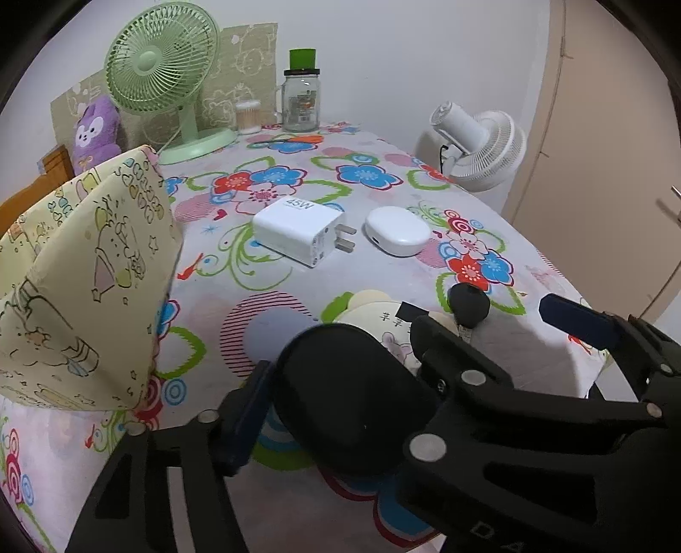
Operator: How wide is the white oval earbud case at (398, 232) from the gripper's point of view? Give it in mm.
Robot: approx. 51 millimeters
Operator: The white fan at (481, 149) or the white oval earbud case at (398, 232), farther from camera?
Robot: the white fan
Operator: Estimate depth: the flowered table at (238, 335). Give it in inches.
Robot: approx. 5.6 inches
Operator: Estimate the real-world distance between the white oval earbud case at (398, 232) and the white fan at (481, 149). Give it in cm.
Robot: approx. 61.6 centimeters
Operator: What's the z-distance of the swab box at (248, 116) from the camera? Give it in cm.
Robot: approx. 42.8 centimeters
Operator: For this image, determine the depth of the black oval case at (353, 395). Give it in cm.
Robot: approx. 9.7 centimeters
